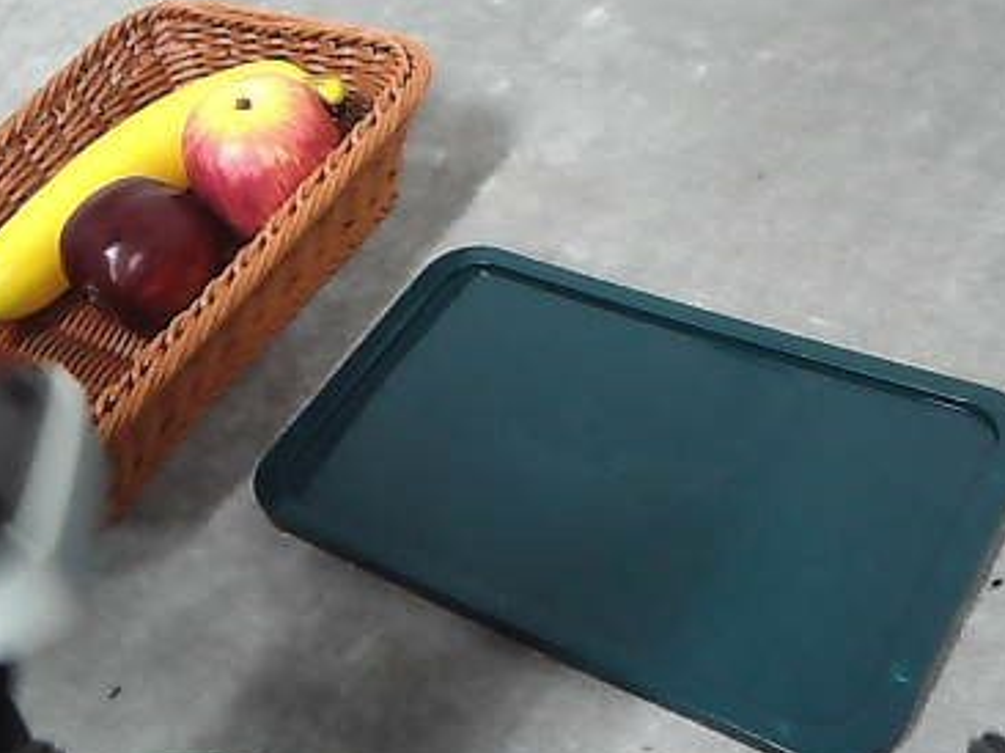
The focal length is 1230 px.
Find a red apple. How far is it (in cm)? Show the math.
Pixel: (259, 133)
Opposite edges: (199, 197), (303, 84)
Span in pixels = √((303 − 199)² + (197 − 84)²) = 154 px
Physical span ≈ 6.8 cm
Depth = focal length × physical span / span in pixels = 1230 × 6.8 / 154 = 54.3 cm
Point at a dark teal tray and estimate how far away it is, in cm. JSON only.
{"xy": [734, 518], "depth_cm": 44.6}
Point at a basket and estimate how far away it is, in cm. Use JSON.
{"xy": [149, 386], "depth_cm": 46.4}
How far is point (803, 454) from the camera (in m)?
0.457
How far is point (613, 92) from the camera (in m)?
0.622
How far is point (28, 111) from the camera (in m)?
0.606
